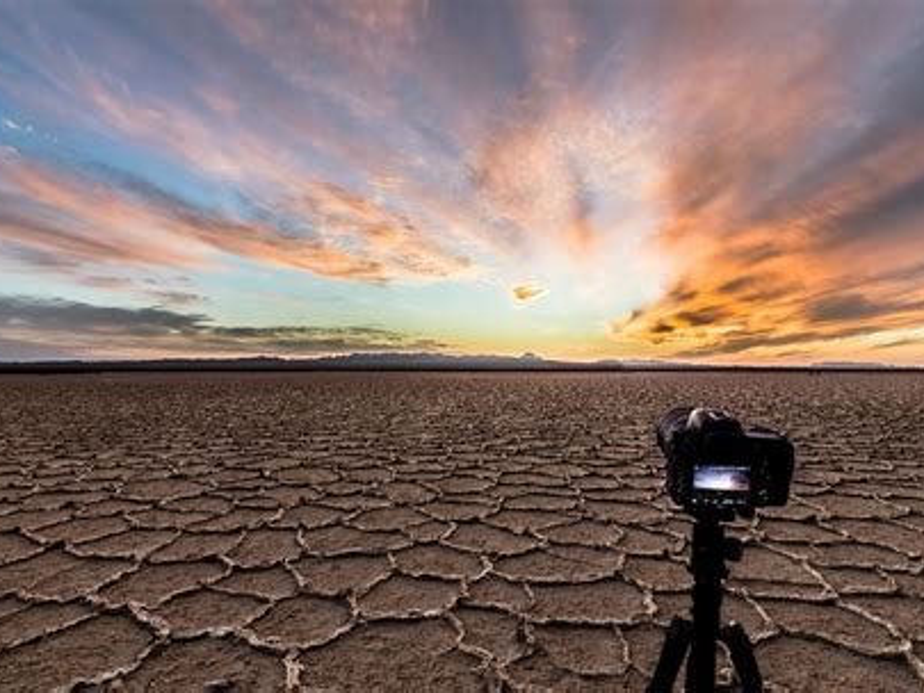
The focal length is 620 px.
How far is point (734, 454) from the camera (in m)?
1.009
